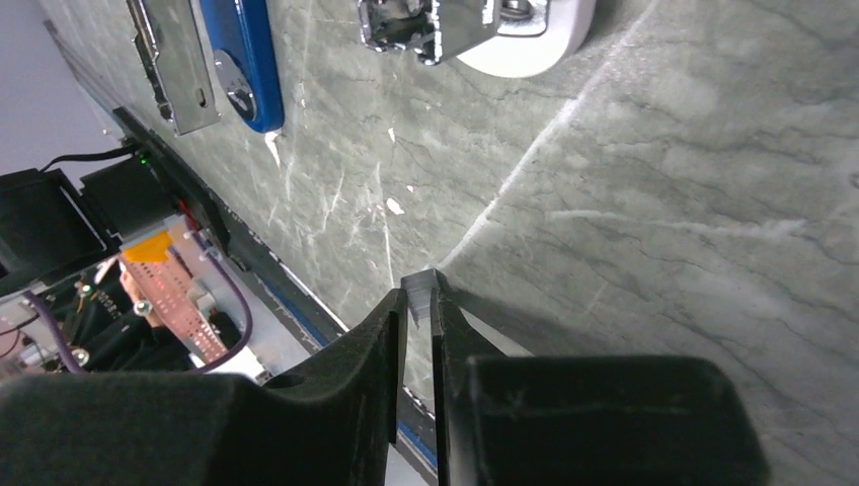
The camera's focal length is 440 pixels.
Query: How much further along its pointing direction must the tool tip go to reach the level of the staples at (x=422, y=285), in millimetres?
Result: Roughly 7 mm.
